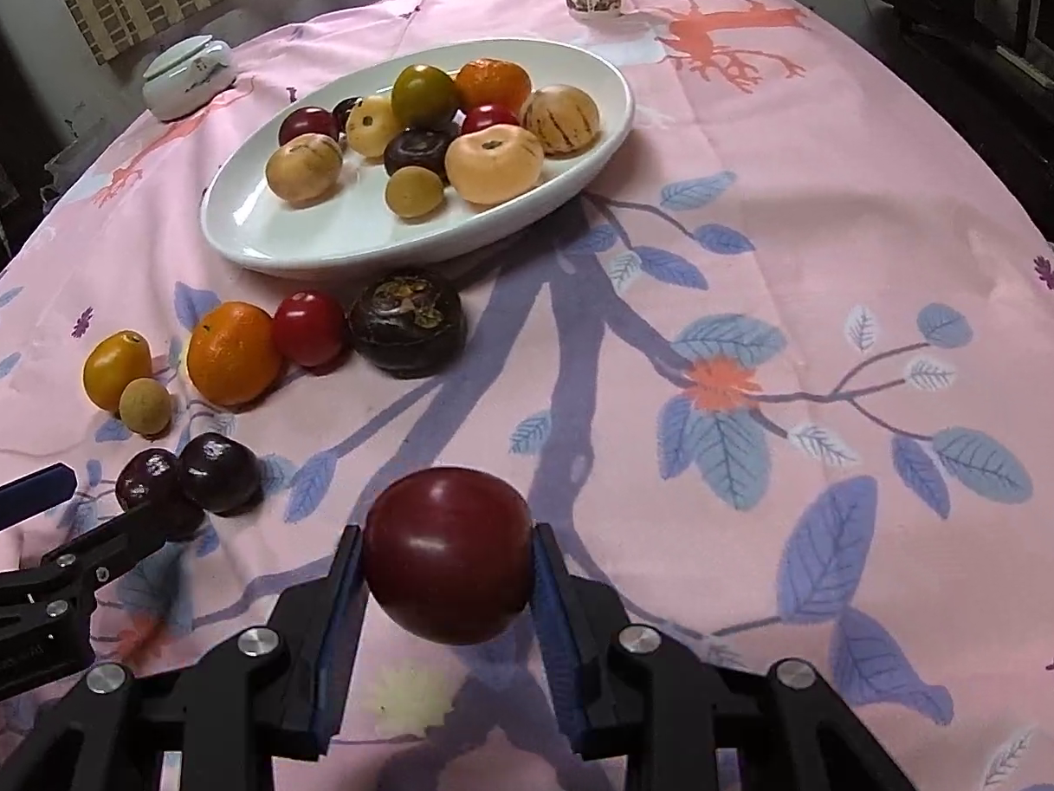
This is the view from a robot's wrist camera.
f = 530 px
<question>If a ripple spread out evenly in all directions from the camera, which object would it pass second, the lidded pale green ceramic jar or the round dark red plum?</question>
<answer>the lidded pale green ceramic jar</answer>
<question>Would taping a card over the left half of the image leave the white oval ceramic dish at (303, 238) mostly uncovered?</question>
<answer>no</answer>
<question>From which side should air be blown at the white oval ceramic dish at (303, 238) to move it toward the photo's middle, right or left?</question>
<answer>left</answer>
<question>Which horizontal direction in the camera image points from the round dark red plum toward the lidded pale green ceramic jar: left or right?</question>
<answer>left</answer>
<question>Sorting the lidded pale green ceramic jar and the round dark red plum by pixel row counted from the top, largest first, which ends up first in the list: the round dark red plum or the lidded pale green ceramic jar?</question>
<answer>the round dark red plum</answer>
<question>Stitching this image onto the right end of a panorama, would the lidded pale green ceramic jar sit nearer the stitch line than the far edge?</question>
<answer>yes</answer>
